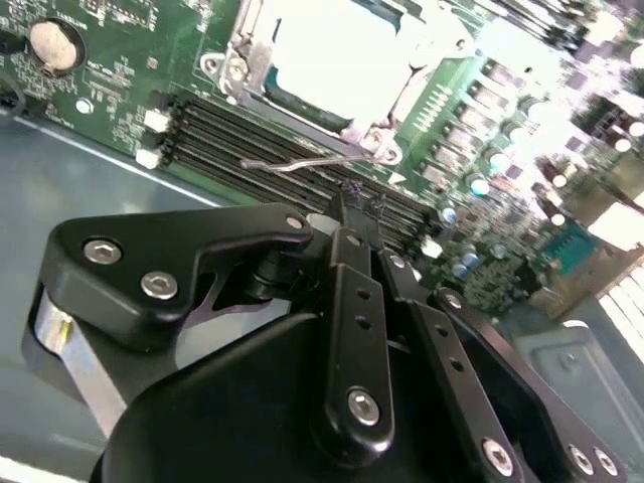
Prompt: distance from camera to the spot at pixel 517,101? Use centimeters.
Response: The camera is 17.7cm from the spot at pixel 517,101.

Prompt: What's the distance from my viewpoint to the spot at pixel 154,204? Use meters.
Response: About 0.194m.

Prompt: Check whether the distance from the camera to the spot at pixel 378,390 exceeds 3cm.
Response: yes

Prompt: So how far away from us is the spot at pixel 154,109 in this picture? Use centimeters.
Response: The spot at pixel 154,109 sits about 17.9cm away.

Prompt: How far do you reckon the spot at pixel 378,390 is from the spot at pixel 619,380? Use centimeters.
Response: 15.2cm

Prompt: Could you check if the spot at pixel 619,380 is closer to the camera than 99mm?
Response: no

